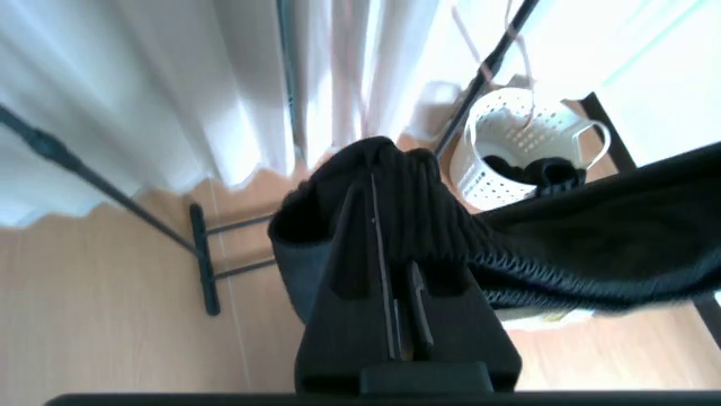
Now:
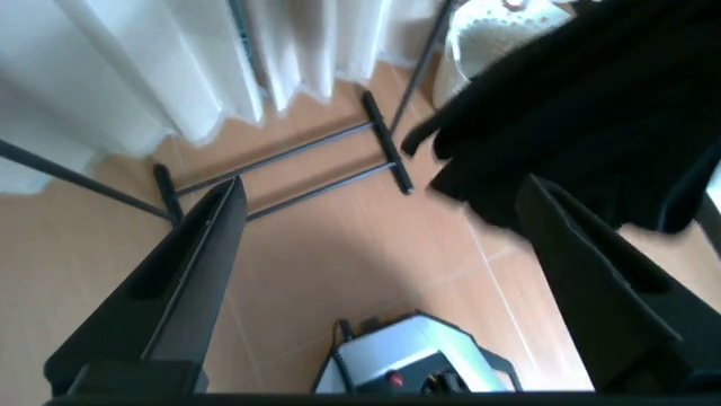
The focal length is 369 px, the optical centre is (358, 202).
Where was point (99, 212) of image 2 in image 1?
[134, 240]
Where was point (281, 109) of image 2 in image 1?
[310, 167]
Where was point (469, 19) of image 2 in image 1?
[486, 108]
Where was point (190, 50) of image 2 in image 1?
[244, 110]
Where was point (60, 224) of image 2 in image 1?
[97, 247]
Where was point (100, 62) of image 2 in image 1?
[169, 113]
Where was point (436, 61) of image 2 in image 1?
[455, 141]
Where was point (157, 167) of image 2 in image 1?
[192, 206]
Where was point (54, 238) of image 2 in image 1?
[89, 259]
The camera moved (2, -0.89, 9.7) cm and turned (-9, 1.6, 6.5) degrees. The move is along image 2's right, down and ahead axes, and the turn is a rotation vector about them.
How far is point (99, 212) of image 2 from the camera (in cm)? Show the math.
In image 1: (134, 240)
Lens distortion: small
Without the rotation = (134, 240) rotated by (9, -1.6, -6.5) degrees = (124, 208)
Shift in x = 124 - 99 = 25 px
Pixels from centre = 124 - 358 = -234 px
Depth = (focal length * move right - pixels from centre * move ahead) / shift = (369 * 2 - (-234) * 9.7) / 25 = (738 - (-2269.8)) / 25 = 3007.8 / 25 = 120.3 cm
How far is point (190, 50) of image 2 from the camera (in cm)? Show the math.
In image 1: (244, 110)
Lens distortion: small
Without the rotation = (244, 110) rotated by (9, -1.6, -6.5) degrees = (213, 60)
Shift in x = 213 - 190 = 23 px
Pixels from centre = 213 - 358 = -145 px
Depth = (focal length * move right - pixels from centre * move ahead) / shift = (369 * 2 - (-145) * 9.7) / 23 = (738 - (-1406.5)) / 23 = 2144.5 / 23 = 93.2 cm
